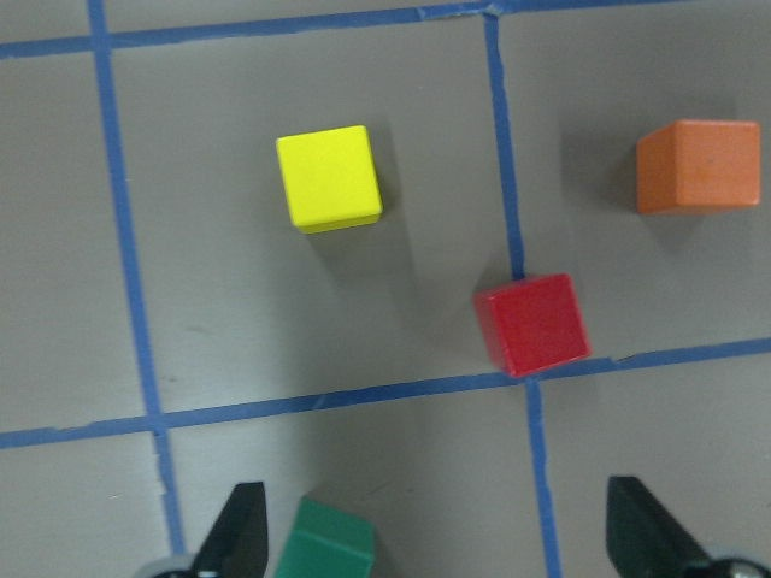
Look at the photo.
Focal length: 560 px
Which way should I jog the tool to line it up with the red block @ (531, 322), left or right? Right, that's it.
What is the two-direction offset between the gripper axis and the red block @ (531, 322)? Shift 66 millimetres to the right and 23 millimetres up.
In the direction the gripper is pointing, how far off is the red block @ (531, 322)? 155 millimetres ahead.
